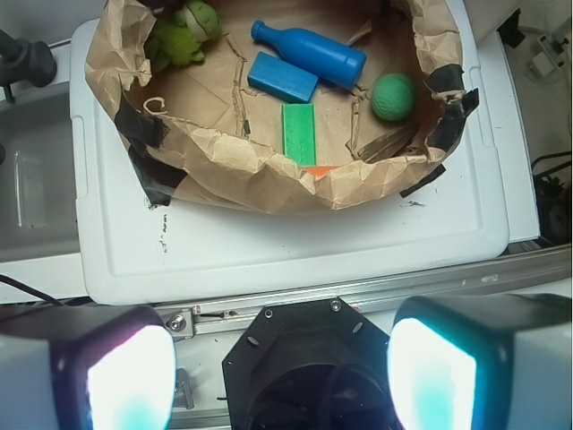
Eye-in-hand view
From where this photo was taken, how far away is the spot at x=148, y=43? around 25.6 cm
Find the distance between the ball near x=393, y=96 and the camera. around 24.8 cm
Are the camera and the spot at x=188, y=56 separated by more than 10 cm? Reply YES or NO. YES
Out of the spot at x=346, y=194 and the spot at x=327, y=123, which one is the farther away? the spot at x=327, y=123
What depth does the camera see the spot at x=394, y=142 at? around 26.8 cm
From where this photo was taken, how far away is the spot at x=539, y=211? around 27.4 cm
Say the depth of the spot at x=256, y=17. around 28.5 cm
